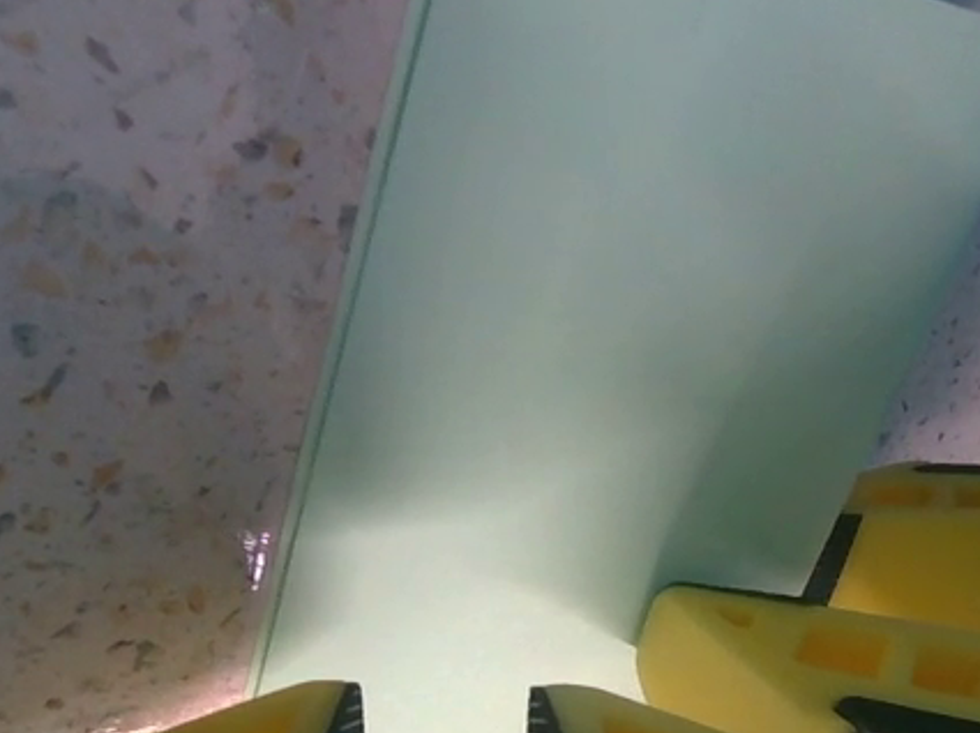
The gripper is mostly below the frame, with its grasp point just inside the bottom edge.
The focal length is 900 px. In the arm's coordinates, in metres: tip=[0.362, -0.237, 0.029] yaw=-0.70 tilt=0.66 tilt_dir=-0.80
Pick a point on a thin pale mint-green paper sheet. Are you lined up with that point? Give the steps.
Thin pale mint-green paper sheet: pixel (688, 164)
Going straight down, the gripper lands at: (352, 621)
Offset right in the image: about 0.047 m
Offset up in the image: about 0.046 m
Image right, in the arm's axes = (cos(yaw), sin(yaw)) = (cos(-0.70), sin(-0.70)) = (0.765, -0.644)
Image up, in the arm's axes = (-sin(yaw), cos(yaw)) = (0.644, 0.765)
Move = offset right * image right + offset up * image up = 0.047 * (0.765, -0.644) + 0.046 * (0.644, 0.765) = (0.066, 0.005) m
Goal = tip + move = (0.362, -0.237) + (0.066, 0.005) = (0.428, -0.232) m
Distance to move = sqrt(0.066^2 + 0.005^2) = 0.066 m
Lined up (within 0.02 m)? 0.066 >= 0.02, so no
